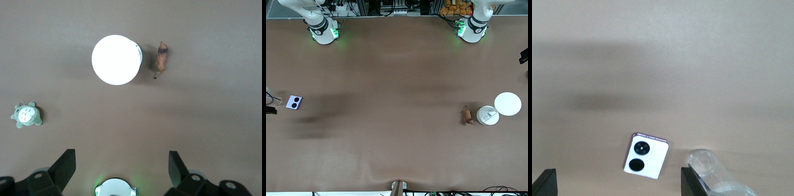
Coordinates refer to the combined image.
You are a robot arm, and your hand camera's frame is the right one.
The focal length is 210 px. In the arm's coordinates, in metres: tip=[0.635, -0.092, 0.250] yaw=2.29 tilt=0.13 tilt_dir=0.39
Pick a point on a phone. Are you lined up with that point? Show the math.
Phone: pixel (646, 156)
Spot straight below the gripper: (631, 95)
Offset right in the picture ~ 0.030 m
Offset up in the picture ~ -0.127 m
Picture right, in the arm's axes = (cos(yaw), sin(yaw)) = (cos(2.29), sin(2.29)) = (-0.659, 0.752)
Picture up, in the arm's axes = (-sin(yaw), cos(yaw)) = (-0.752, -0.659)
Move = offset right * picture right + offset up * picture up = 0.030 * (-0.659, 0.752) + (-0.127) * (-0.752, -0.659) = (0.076, 0.106) m
Goal = tip + move = (0.635, -0.092) + (0.076, 0.106) = (0.711, 0.014) m
Distance to move = sqrt(0.076**2 + 0.106**2) = 0.130 m
Lined up (within 0.02 m)? 0.130 >= 0.02, so no
